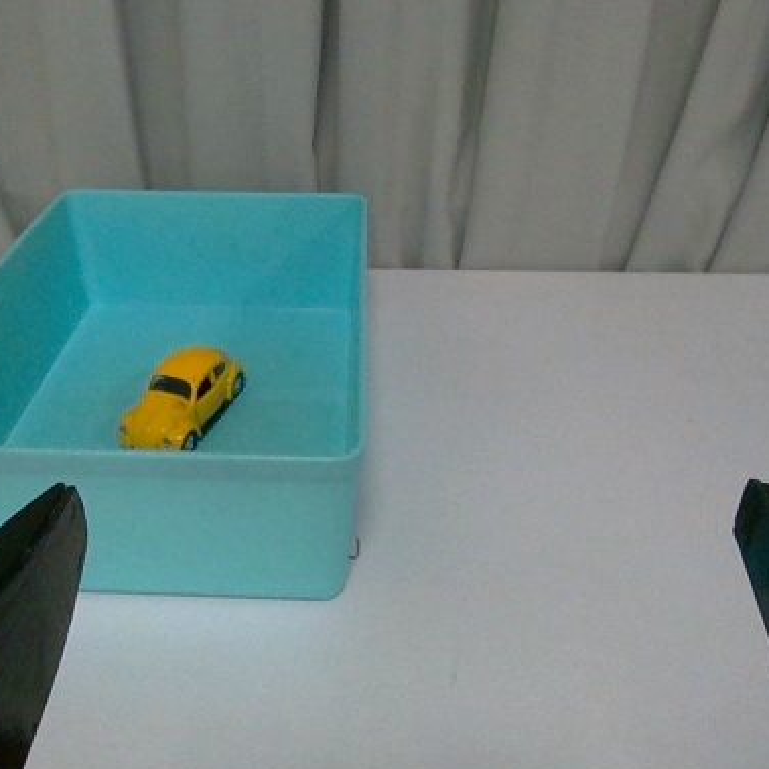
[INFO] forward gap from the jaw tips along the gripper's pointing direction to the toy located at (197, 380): 13 inches
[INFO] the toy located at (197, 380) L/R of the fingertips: Left
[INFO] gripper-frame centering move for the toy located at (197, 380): Left by 3 inches, down by 8 inches
